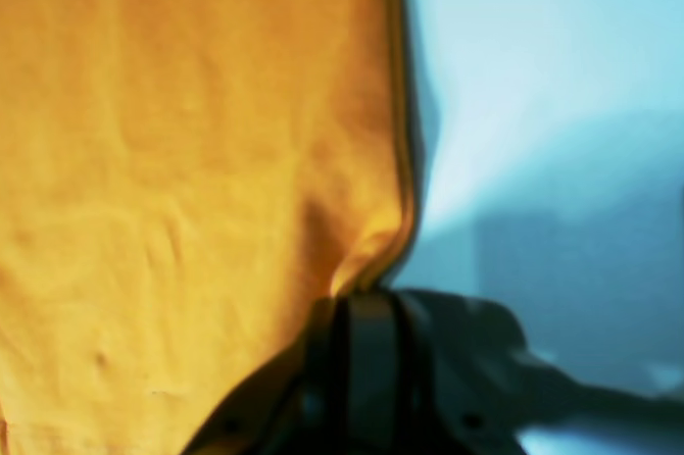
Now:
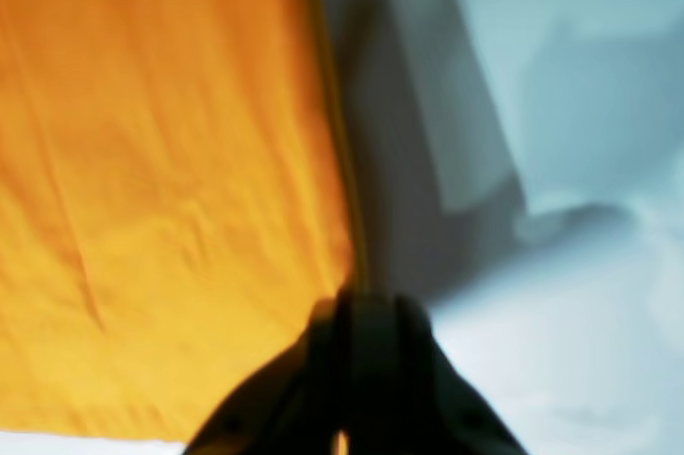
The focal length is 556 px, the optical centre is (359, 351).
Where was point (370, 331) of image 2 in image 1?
on the gripper
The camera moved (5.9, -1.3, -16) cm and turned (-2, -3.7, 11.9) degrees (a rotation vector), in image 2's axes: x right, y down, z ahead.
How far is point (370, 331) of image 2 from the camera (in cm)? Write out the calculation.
In image 1: it moves with the camera, so can't triangulate
Depth ≈ 9.8 cm
